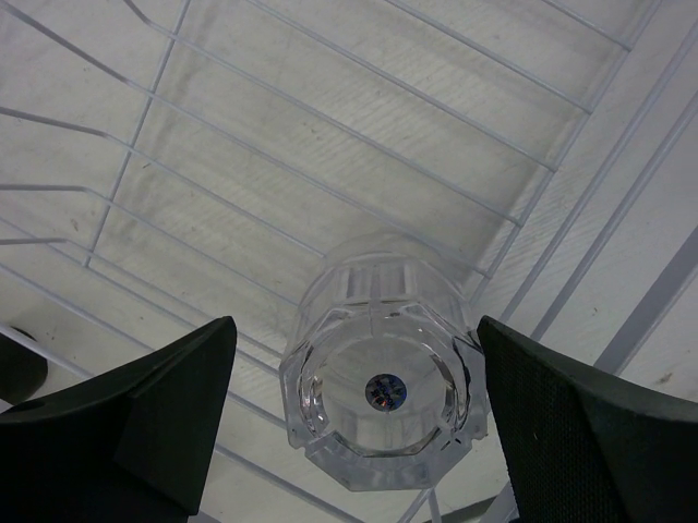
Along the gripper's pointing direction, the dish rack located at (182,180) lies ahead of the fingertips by 10 cm.
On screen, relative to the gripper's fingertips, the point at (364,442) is lower.
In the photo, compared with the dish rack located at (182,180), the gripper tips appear lower.
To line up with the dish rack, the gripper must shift left.
